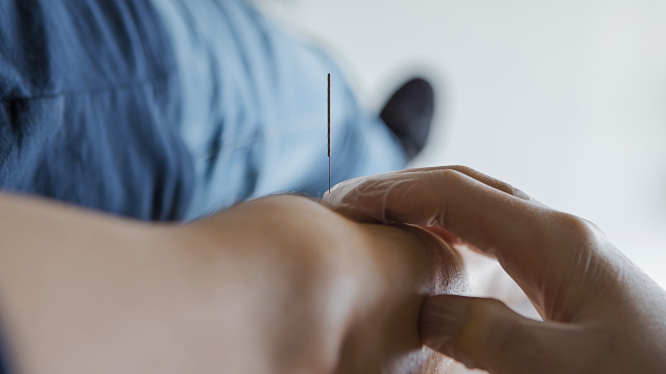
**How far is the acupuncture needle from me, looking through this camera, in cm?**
The acupuncture needle appears at a camera distance of 17.6 cm.

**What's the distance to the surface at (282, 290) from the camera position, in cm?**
The surface at (282, 290) lies at roughly 10.1 cm from the camera.

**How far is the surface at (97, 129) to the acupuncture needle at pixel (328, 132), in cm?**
Straight-line distance, the surface at (97, 129) to the acupuncture needle at pixel (328, 132): 8.2 cm.

